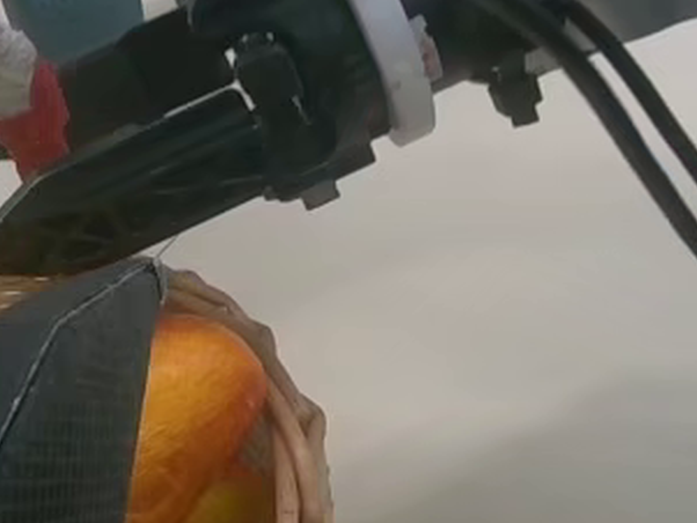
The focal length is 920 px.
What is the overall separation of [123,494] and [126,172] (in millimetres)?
131

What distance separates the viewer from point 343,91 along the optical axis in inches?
7.92

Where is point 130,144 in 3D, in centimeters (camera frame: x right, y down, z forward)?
(-4.9, -2.7, 20.7)

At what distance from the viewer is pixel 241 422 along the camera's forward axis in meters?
0.221

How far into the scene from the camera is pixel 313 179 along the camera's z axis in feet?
0.692

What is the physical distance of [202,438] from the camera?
214 mm

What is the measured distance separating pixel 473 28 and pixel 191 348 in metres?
0.101

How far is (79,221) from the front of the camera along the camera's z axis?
21.7 centimetres

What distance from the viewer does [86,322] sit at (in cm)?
8.2

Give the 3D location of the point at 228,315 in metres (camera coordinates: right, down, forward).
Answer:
(-0.031, 0.014, 0.241)

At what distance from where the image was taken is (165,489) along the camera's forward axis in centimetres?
21.0

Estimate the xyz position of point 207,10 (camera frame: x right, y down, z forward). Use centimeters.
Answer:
(-3.1, -5.6, 20.1)

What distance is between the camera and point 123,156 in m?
0.207

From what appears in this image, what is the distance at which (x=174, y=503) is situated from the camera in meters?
0.212

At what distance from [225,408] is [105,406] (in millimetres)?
134
